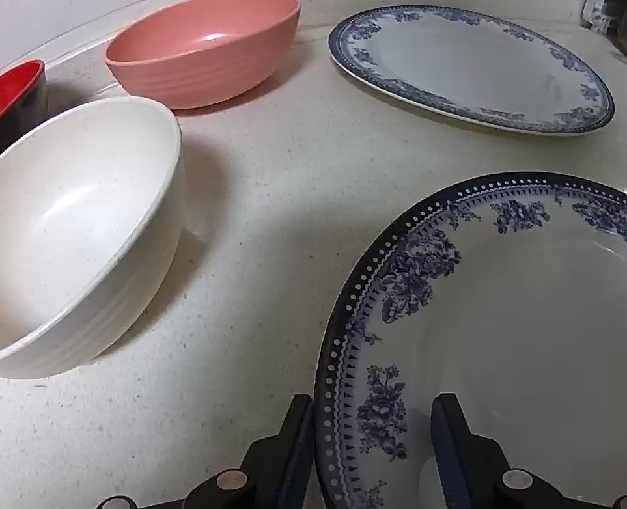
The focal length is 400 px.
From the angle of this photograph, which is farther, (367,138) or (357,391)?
(367,138)

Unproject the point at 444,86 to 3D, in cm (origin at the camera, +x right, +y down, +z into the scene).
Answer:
(8.3, -11.6, 24.2)

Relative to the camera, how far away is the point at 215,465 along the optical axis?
114mm

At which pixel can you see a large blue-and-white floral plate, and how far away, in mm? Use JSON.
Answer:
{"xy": [567, 357], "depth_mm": 122}

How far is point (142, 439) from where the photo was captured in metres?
0.12

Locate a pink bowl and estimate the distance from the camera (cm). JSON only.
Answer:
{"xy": [202, 51], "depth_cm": 18.5}

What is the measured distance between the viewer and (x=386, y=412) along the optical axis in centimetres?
11.1

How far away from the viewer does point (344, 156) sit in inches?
7.84

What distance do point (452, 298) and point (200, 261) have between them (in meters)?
0.10

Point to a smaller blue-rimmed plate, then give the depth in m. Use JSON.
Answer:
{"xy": [469, 64], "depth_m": 0.267}

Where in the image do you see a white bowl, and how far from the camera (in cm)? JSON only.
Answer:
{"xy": [52, 239], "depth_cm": 18.4}

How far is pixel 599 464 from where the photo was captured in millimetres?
96

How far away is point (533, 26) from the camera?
1.130 ft

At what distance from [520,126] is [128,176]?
0.672 feet

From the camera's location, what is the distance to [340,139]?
0.684ft

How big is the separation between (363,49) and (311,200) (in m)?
0.15

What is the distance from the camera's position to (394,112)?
0.734 ft

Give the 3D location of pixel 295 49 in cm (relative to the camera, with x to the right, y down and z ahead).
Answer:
(-1.9, -16.4, 28.9)

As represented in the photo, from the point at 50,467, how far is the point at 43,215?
124 millimetres

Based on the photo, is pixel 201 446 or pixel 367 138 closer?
pixel 201 446
